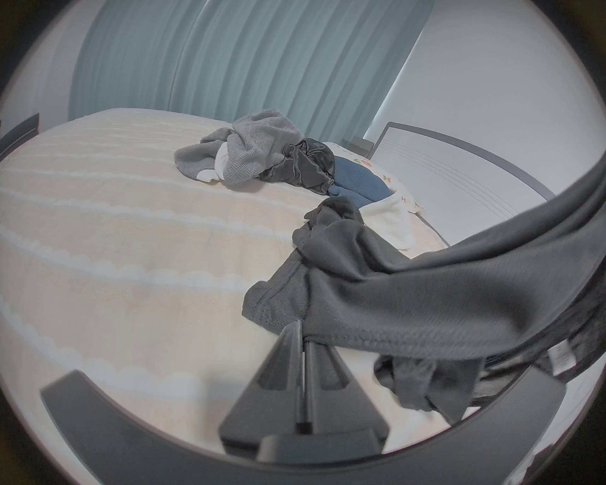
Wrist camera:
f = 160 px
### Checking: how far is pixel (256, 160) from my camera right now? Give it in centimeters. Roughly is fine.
23 centimeters, roughly.

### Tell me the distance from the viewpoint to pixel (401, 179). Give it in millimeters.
The camera is 817 millimeters from pixel (401, 179).

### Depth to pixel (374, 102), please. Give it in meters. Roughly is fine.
I'd estimate 1.11 meters.

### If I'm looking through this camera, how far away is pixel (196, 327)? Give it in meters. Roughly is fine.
Roughly 0.09 meters from the viewpoint.

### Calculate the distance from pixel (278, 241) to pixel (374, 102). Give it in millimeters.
Looks like 1696 millimeters.

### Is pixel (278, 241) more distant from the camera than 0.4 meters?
no

